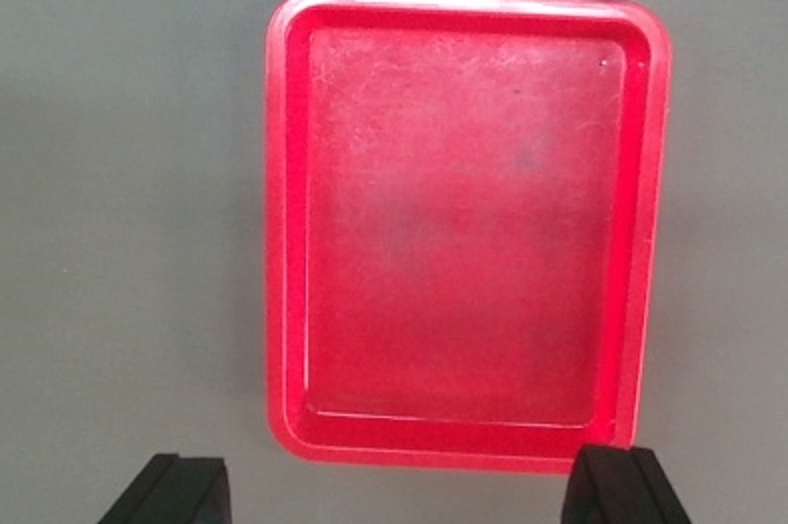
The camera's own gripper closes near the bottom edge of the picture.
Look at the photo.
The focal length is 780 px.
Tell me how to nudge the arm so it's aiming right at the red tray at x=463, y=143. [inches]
Right 0.8 inches and up 2.7 inches

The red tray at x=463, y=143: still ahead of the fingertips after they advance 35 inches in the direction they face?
No

